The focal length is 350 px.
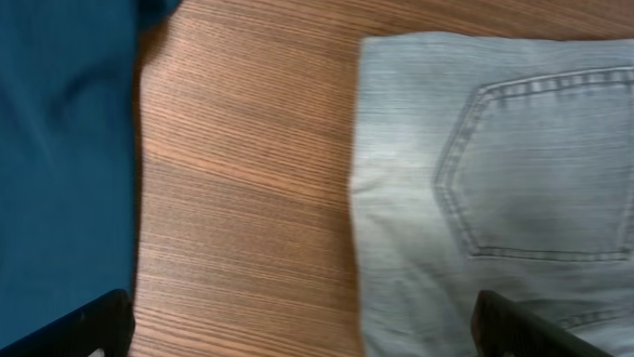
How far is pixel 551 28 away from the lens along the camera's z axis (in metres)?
0.239

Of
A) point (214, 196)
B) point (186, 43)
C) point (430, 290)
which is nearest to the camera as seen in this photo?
point (186, 43)

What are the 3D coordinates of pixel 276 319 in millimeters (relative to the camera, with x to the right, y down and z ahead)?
(-33, 115, 282)

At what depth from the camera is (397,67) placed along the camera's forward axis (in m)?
0.240

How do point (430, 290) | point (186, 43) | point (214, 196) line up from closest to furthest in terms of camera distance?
point (186, 43) → point (214, 196) → point (430, 290)

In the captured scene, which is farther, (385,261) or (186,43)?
(385,261)

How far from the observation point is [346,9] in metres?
0.229

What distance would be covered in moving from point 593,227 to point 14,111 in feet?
1.344

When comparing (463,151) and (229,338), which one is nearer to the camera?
(463,151)

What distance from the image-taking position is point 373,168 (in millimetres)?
256

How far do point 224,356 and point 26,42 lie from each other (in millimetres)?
260

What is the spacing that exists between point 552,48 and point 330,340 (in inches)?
10.71

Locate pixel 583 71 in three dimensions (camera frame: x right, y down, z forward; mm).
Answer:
(185, -74, 248)

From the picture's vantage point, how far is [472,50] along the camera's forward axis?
0.240 meters

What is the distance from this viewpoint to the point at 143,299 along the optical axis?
0.271 meters

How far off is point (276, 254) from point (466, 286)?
0.502 ft

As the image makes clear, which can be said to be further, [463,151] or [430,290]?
[430,290]

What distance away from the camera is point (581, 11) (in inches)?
9.37

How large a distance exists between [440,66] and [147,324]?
296mm

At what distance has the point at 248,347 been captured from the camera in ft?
0.942

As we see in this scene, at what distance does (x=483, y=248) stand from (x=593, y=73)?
0.473ft

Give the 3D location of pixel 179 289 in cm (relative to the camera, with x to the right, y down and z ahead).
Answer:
(-10.9, 8.7, 27.1)

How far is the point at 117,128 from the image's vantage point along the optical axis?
226 millimetres
